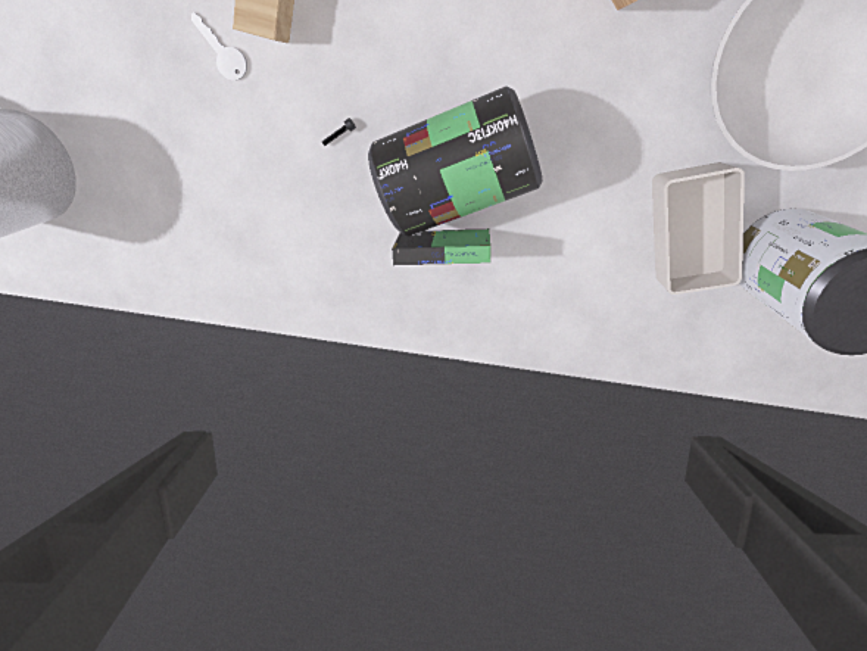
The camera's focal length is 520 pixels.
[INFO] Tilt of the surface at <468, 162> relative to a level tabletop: 4 degrees
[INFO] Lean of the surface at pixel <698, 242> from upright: 90 degrees
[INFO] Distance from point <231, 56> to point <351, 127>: 4.1 inches
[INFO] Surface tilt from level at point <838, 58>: 4 degrees
